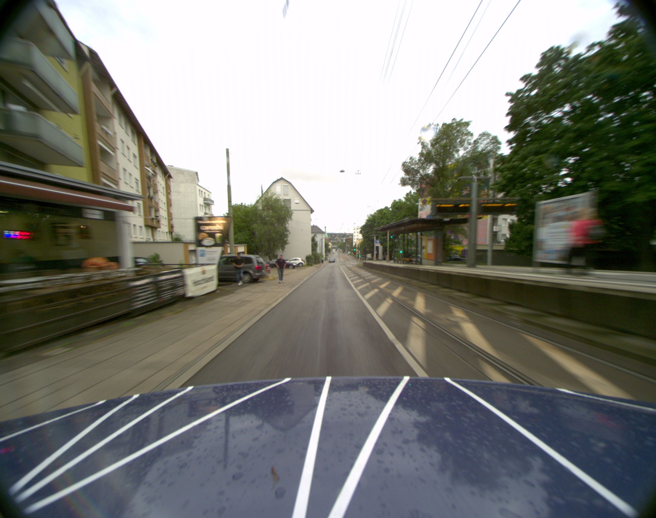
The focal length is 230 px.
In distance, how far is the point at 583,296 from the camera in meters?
5.09

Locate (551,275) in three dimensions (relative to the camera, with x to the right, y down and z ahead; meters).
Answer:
(6.59, 0.41, 6.83)

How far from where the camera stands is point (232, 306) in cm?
795

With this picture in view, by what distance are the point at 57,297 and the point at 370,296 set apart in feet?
38.2

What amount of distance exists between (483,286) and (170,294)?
11.2 metres

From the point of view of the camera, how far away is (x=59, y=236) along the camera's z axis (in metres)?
8.60

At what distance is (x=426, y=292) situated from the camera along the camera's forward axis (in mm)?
12384

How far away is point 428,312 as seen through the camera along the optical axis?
902 centimetres

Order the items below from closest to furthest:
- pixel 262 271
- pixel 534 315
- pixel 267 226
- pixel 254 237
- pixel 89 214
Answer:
pixel 534 315
pixel 89 214
pixel 262 271
pixel 267 226
pixel 254 237

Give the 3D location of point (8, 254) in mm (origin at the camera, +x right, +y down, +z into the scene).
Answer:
(-11975, -281, 8593)

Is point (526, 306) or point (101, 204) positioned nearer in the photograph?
point (526, 306)

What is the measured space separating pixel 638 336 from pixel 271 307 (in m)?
7.97

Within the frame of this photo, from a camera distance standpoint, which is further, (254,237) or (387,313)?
(254,237)

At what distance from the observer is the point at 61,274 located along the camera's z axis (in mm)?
6791

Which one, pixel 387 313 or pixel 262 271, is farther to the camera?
pixel 262 271

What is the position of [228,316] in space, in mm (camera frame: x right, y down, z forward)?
(-2950, 1600, 6727)

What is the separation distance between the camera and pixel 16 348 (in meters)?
3.68

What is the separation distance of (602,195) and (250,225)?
128 feet

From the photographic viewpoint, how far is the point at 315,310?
7568 millimetres

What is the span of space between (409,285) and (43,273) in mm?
15958

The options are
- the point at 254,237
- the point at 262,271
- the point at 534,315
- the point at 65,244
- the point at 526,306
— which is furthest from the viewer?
the point at 254,237

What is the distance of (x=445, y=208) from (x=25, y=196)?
101 feet

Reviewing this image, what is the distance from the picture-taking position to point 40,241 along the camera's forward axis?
28.2ft
